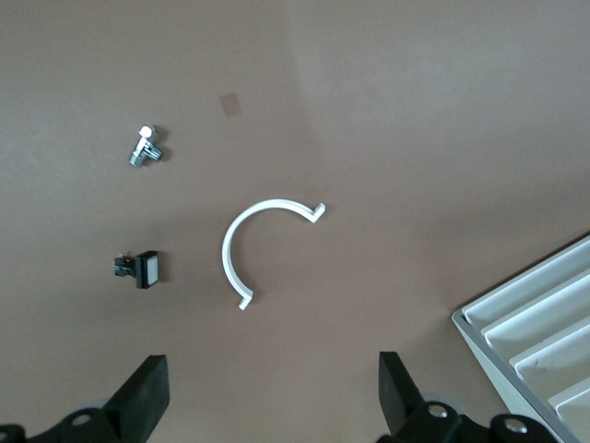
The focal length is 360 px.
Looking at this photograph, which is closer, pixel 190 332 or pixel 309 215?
pixel 309 215

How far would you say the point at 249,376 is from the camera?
0.587 m

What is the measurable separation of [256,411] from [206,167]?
0.412 meters

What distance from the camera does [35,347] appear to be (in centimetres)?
57.2

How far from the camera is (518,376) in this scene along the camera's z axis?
0.412 meters

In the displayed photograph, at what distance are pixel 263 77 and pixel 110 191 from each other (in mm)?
276

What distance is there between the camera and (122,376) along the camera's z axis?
0.585 m

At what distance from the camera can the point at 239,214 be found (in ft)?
1.736

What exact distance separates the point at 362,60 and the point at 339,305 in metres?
0.360

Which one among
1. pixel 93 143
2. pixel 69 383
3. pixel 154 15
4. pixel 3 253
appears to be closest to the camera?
pixel 154 15

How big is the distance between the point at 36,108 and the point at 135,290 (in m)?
0.293

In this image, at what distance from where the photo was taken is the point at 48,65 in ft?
1.584

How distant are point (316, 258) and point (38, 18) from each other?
0.499 m

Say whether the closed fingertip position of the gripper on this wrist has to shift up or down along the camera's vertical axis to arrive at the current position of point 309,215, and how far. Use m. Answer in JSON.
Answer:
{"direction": "up", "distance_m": 0.076}

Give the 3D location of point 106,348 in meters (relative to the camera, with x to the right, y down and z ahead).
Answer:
(-0.310, 0.199, 0.574)

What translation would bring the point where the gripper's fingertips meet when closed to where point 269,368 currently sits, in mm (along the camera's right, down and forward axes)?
(-36, 172, 420)

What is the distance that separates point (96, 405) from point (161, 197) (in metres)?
0.373

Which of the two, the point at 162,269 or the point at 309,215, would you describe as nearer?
the point at 309,215

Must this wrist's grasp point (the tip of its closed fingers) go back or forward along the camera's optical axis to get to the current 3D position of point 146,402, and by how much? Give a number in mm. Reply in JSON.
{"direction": "back", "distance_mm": 35}

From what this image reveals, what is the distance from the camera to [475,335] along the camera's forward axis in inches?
19.74

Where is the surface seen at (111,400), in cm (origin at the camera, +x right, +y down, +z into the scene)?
(-6.1, 5.7, 11.6)

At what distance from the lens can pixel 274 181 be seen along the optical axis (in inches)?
20.43

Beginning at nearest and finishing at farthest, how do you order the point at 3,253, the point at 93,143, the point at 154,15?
the point at 154,15 < the point at 93,143 < the point at 3,253

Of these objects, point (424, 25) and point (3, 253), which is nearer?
point (424, 25)

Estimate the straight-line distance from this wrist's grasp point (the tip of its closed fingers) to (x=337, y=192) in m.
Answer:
0.382

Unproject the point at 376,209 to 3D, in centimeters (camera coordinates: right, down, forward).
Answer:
(11.6, -2.4, 52.9)

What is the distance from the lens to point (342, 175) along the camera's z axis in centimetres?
51.8
